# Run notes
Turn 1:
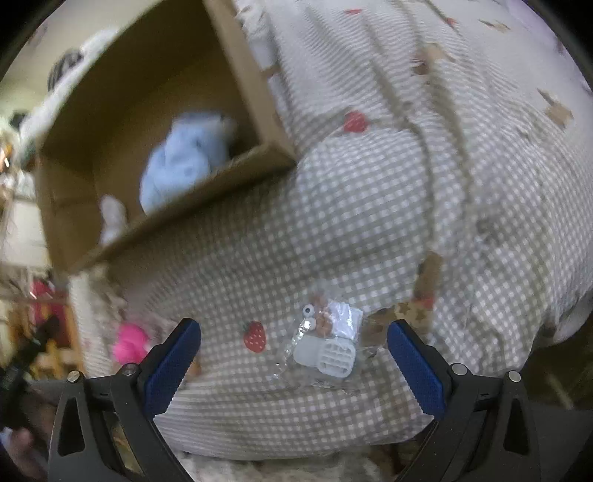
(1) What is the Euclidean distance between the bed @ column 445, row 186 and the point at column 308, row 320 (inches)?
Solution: ~4.8 in
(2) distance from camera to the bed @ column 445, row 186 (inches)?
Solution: Looks like 4.3 in.
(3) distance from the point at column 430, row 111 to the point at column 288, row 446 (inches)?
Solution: roughly 11.2 in
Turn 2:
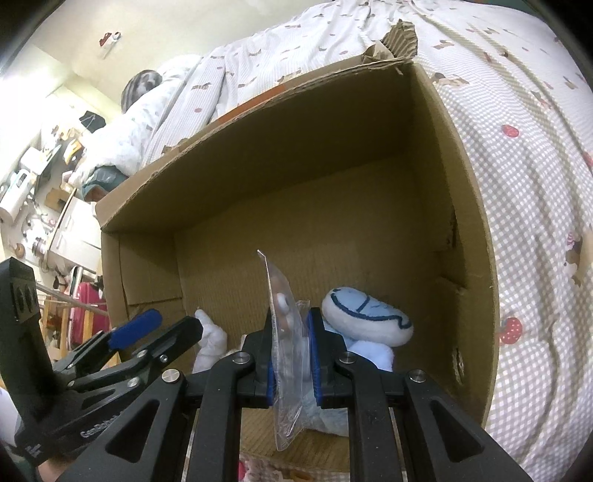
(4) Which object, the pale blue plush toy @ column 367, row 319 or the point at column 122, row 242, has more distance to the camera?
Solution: That's the point at column 122, row 242.
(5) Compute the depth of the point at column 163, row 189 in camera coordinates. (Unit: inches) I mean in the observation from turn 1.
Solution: The camera is 5.0 in from the point at column 163, row 189.
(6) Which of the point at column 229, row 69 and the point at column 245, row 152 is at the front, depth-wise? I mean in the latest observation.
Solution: It's the point at column 245, row 152.
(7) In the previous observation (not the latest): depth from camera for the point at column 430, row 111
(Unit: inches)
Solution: The camera is 5.0 in from the point at column 430, row 111.
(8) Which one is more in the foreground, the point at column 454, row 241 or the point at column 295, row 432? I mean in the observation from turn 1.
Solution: the point at column 454, row 241
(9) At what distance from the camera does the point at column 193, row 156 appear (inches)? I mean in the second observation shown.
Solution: Roughly 4.5 in.
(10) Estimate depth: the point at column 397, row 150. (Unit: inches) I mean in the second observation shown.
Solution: The point at column 397, row 150 sits about 5.5 in away.
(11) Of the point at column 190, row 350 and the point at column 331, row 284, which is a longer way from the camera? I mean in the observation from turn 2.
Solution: Looks like the point at column 190, row 350.
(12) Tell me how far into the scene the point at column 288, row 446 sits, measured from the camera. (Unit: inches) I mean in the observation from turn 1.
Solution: Roughly 5.1 in from the viewpoint.
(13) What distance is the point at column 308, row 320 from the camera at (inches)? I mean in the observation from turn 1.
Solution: That's 5.7 in.
